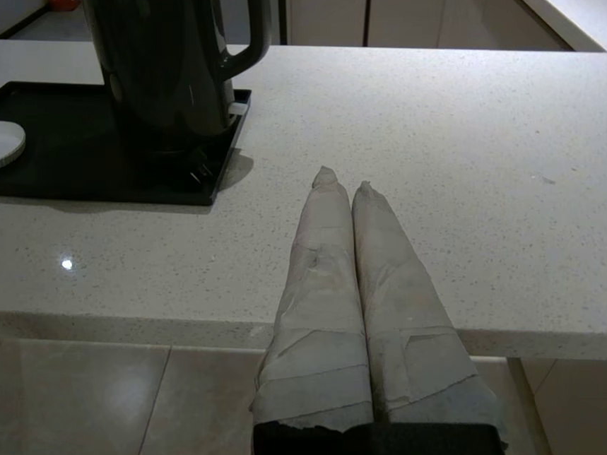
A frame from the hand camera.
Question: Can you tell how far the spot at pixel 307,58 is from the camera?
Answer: Estimated at 71.0 centimetres.

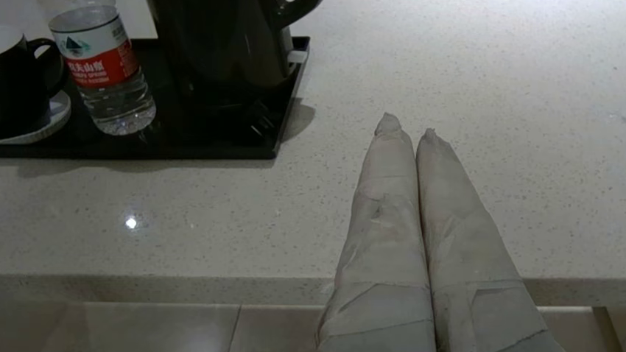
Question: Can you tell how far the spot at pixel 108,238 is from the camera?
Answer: Estimated at 40.0 centimetres.

